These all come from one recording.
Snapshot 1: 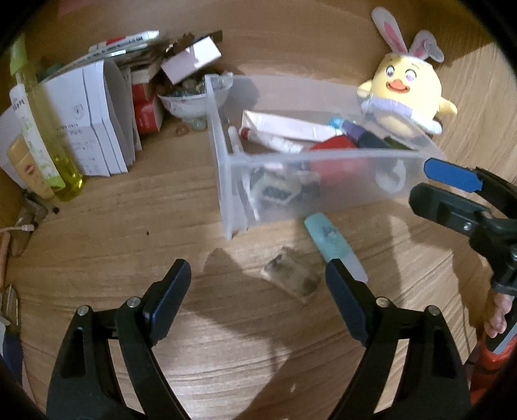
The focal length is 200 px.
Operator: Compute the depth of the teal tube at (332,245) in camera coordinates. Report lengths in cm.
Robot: 14.2 centimetres.
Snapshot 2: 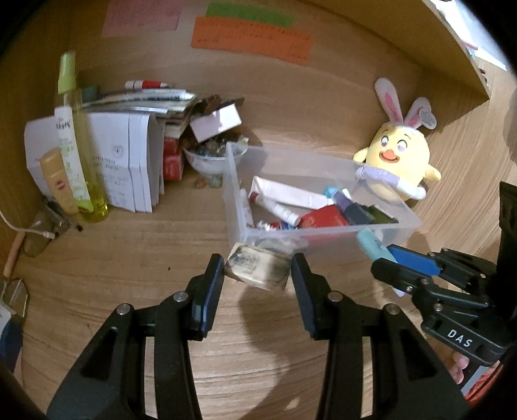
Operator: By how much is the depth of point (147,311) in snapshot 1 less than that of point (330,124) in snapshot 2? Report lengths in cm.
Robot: 31.5 centimetres.
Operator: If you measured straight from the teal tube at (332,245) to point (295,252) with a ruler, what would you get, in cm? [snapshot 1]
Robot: 3.0 centimetres.
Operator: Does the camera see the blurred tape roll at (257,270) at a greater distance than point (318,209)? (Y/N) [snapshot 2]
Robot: N.
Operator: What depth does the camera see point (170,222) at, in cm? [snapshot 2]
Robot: 23.6 centimetres.
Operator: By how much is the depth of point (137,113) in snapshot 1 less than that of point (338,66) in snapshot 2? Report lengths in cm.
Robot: 10.5 centimetres.
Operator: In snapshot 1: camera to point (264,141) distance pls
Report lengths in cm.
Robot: 19.9 centimetres.
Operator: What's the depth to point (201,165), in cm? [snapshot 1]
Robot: 20.2 centimetres.
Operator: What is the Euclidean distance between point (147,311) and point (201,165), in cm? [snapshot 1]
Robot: 16.6 centimetres.
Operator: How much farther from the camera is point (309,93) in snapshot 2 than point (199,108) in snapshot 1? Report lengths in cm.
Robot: 11.0 centimetres.
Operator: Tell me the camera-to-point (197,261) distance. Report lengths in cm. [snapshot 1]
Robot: 14.0 centimetres.
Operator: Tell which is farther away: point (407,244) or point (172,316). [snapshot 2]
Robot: Point (407,244).
